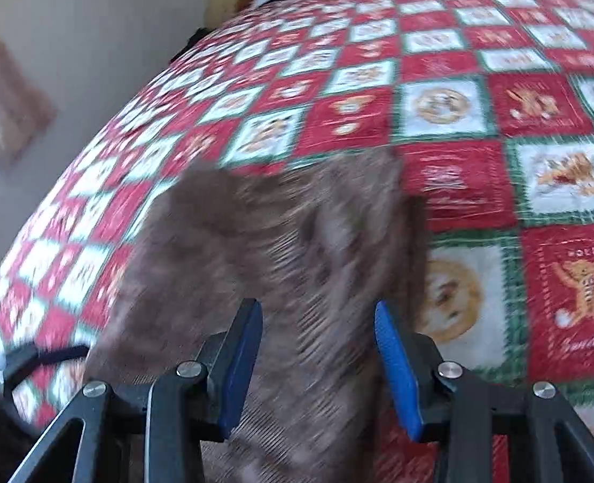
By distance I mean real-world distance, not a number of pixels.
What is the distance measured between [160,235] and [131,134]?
0.502 m

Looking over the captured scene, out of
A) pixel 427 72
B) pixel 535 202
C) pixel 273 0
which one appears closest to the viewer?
pixel 535 202

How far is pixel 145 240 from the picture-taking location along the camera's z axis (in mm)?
211

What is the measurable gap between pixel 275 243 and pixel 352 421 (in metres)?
0.110

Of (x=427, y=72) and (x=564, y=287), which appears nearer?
(x=564, y=287)

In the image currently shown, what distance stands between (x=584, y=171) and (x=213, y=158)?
354 millimetres

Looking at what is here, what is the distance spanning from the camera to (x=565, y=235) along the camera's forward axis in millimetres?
143

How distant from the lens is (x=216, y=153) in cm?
35.8

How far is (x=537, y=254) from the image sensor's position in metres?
0.146

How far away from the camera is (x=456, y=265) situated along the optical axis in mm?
166

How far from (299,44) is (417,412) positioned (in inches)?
24.73

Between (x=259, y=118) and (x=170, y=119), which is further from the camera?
(x=170, y=119)

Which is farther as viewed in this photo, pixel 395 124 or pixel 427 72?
pixel 427 72

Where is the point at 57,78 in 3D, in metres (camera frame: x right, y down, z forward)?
(-1.250, -0.802, 1.192)

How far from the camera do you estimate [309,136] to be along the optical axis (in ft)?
1.008

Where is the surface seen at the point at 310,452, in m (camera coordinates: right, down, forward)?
(0.004, 0.092, 0.121)

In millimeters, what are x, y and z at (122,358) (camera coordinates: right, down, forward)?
(-108, 72, 172)

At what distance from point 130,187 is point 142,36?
1.883m

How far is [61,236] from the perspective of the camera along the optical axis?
1.435 feet

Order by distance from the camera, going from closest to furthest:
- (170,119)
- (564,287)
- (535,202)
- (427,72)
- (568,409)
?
(568,409) → (564,287) → (535,202) → (427,72) → (170,119)

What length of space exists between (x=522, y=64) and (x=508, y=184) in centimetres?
20.3

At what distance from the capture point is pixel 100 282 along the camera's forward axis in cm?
30.4

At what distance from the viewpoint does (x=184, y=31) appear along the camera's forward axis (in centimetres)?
161.7
